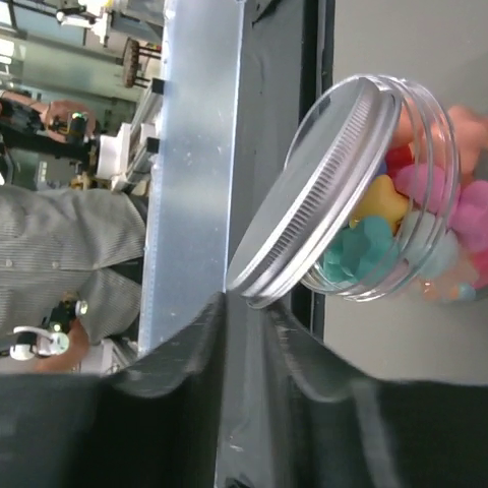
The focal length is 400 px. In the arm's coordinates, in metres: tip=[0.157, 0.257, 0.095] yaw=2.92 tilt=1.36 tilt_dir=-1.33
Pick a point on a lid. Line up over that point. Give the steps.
Lid: pixel (343, 136)
Going straight down, the gripper lands at: (415, 307)
Error right in the image ≈ 0.057 m (as if seen from straight overhead; perspective puts the point's pixel left of the landing spot)
Error up in the image ≈ 0.042 m
Image right, in the arm's axes = (cos(yaw), sin(yaw)) = (cos(2.92), sin(2.92)) = (-0.976, 0.220)
Image up, in the arm's axes = (-sin(yaw), cos(yaw)) = (-0.220, -0.976)
Move = error right × image right + error up × image up = 0.057 × (-0.976, 0.220) + 0.042 × (-0.220, -0.976) = (-0.065, -0.028) m
Goal = tip + move = (0.157, 0.257) + (-0.065, -0.028) = (0.092, 0.229) m
Length of the move = √((-0.065)² + (-0.028)²) = 0.071 m
Already lined up (within 0.02 m)? 0.071 ≥ 0.02, so no
